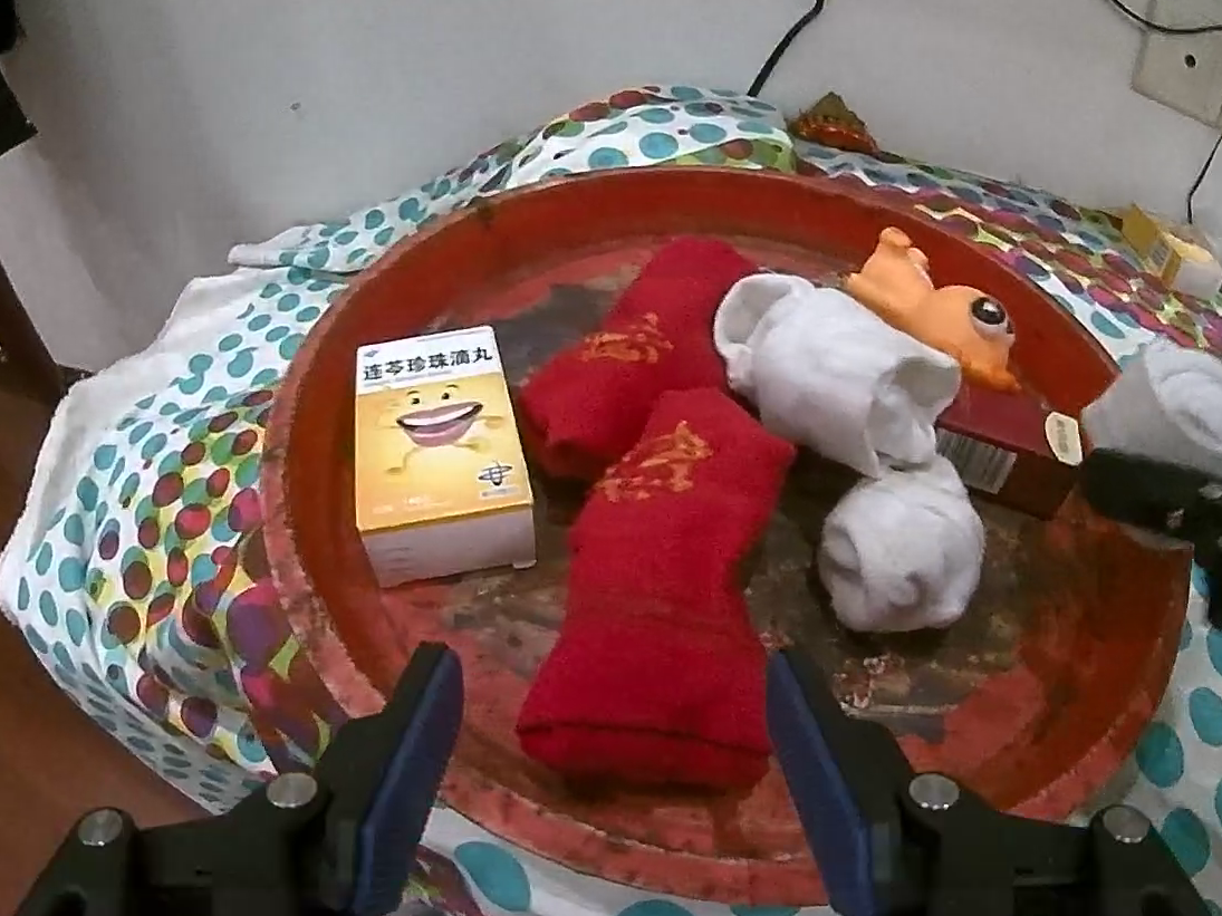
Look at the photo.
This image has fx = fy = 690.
Input: To look directly at the toy, should a person sharing the camera's viewpoint turn left or right?
Output: right
Input: To move the toy closer to the middle of the picture, which way would it have to go, left or right?
Output: left
